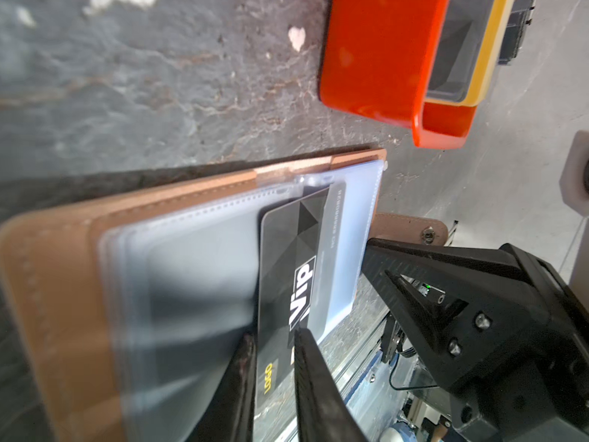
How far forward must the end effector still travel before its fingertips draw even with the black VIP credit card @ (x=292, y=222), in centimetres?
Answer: 1.8 cm
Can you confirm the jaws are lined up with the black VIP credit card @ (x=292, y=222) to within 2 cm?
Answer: no
